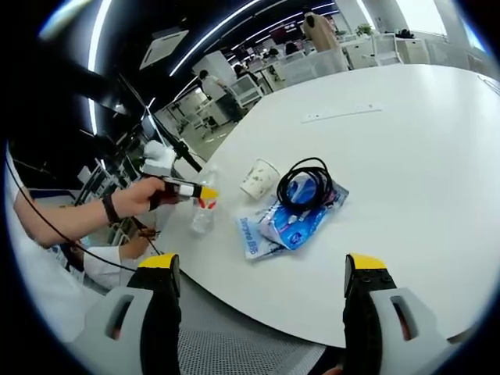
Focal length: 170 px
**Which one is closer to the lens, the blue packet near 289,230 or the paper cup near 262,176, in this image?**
the blue packet

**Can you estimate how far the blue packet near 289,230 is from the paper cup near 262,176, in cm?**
14.2cm

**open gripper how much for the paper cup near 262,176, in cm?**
6.0cm

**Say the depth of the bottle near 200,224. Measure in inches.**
16.6in

